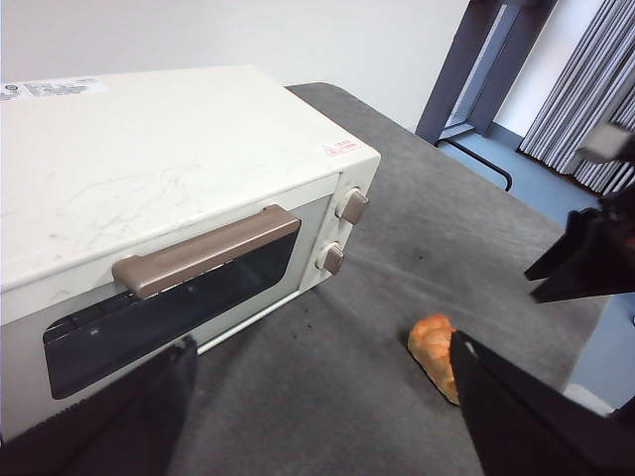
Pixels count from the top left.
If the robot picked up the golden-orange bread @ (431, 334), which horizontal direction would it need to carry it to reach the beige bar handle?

left

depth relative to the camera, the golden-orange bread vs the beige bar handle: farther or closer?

farther

